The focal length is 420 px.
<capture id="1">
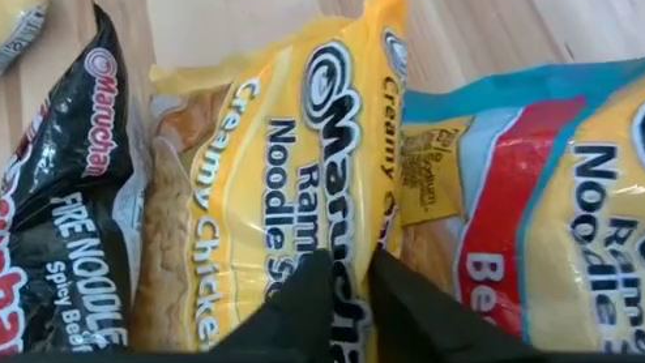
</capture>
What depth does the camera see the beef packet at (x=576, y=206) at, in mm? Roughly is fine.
95

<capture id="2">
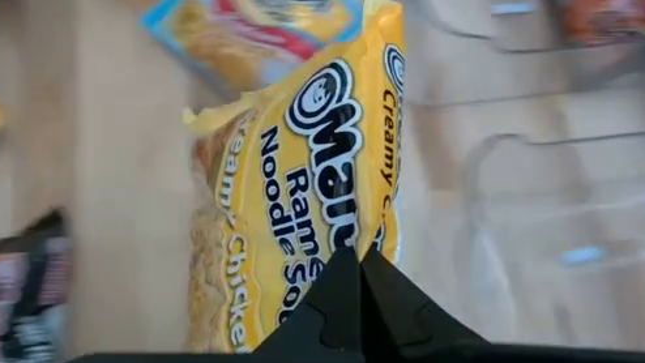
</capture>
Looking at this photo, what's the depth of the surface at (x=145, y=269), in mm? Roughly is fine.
293

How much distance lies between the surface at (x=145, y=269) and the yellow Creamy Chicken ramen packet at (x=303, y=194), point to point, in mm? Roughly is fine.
216

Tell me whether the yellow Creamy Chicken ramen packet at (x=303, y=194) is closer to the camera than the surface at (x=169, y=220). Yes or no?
yes

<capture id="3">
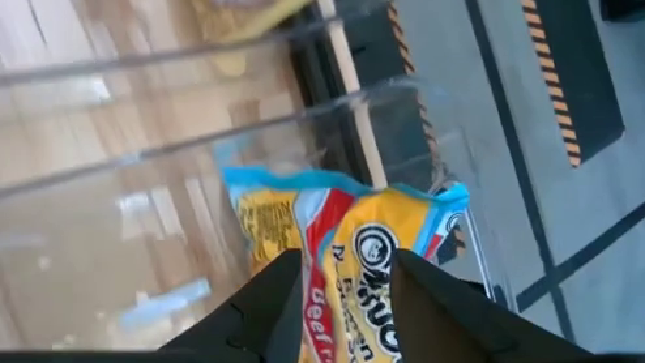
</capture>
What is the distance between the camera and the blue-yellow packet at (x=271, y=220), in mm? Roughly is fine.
201

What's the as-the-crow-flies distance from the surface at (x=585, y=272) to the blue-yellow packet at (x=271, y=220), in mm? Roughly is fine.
2079

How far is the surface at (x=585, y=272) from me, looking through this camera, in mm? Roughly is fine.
1869

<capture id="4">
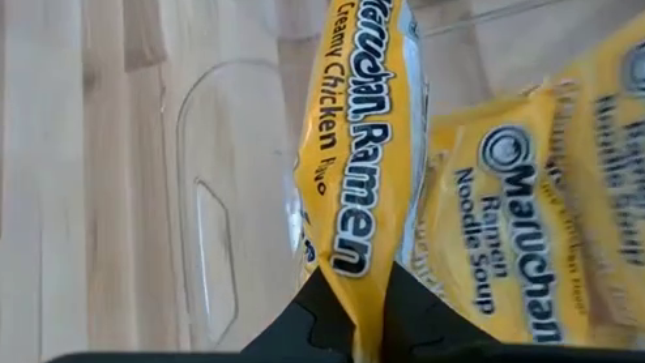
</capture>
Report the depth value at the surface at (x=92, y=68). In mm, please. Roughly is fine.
355

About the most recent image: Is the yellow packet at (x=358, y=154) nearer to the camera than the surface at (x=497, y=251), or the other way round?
yellow packet at (x=358, y=154)

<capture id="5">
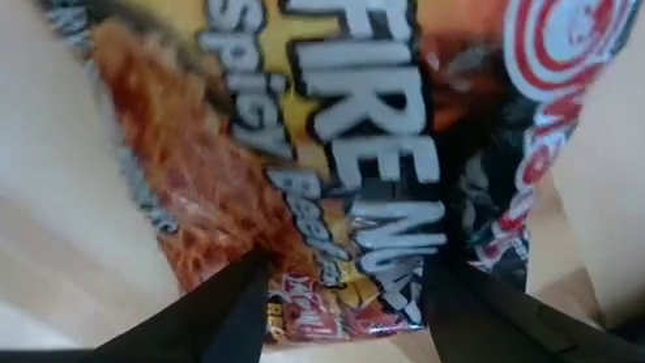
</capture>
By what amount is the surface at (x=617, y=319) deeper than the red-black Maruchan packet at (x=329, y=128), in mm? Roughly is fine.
147

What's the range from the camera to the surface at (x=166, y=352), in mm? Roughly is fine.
56

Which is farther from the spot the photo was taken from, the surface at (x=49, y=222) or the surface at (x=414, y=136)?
surface at (x=49, y=222)

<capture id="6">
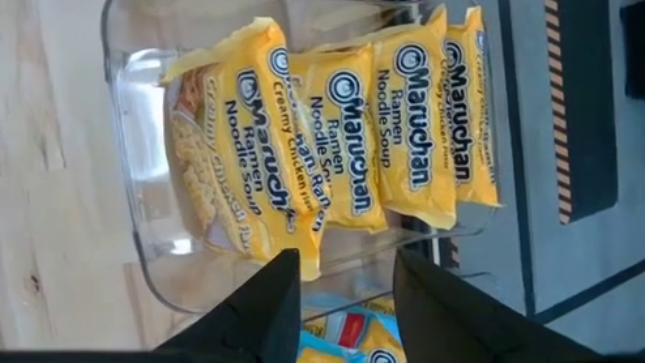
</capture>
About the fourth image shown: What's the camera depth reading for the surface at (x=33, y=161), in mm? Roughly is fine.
351

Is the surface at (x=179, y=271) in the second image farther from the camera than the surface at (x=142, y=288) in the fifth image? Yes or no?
yes

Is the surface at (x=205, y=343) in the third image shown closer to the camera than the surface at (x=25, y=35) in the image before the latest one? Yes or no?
yes

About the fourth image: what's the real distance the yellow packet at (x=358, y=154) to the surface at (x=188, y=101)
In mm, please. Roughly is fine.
264

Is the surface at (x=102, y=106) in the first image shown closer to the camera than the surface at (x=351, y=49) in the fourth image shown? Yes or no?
no

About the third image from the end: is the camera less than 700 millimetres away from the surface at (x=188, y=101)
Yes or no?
yes

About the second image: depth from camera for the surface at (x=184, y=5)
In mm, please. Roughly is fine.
335

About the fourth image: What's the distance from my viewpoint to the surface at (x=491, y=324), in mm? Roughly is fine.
186

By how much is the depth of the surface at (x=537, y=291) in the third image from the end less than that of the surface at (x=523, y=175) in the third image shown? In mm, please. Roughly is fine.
1512

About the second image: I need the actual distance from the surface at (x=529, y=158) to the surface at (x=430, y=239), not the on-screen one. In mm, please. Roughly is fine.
111

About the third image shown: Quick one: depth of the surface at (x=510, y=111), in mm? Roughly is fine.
1677

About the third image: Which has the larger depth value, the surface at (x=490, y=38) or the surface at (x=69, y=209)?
surface at (x=490, y=38)

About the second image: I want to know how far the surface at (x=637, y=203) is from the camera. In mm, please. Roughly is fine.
342

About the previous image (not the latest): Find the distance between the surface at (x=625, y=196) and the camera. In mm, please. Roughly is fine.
174

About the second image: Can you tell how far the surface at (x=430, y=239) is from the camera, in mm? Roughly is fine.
319

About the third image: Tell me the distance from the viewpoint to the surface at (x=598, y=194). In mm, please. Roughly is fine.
1965

